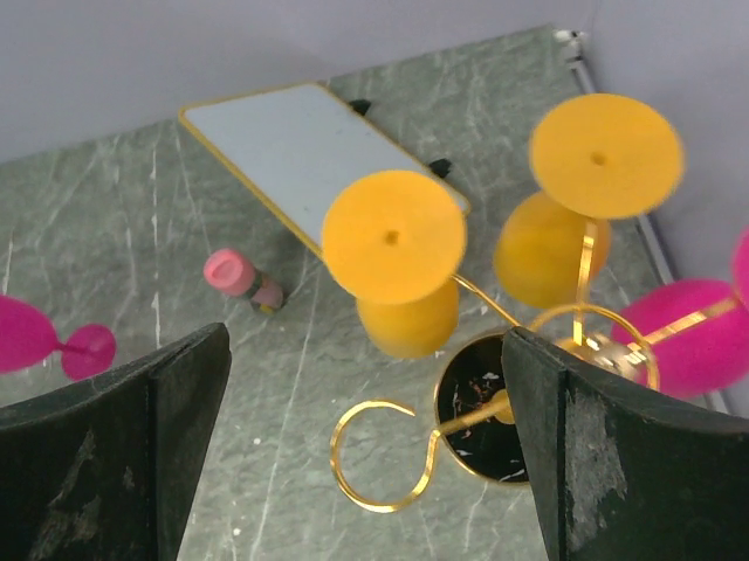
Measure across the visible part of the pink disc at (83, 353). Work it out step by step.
Actual span ≈ 7.2 cm
Edge pixels: (63, 364), (114, 338)
Span in pixels = √((114 - 63)² + (364 - 338)²) = 57 px
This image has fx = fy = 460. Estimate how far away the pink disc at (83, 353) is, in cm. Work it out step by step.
Depth = focal length · actual span / span in pixels = 460 · 7.2 / 57 = 58.1 cm
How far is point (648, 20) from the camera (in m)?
0.51
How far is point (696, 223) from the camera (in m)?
0.50
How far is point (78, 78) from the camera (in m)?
0.59
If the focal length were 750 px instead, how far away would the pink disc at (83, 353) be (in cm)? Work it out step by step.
Depth = focal length · actual span / span in pixels = 750 · 7.2 / 57 = 94.7 cm
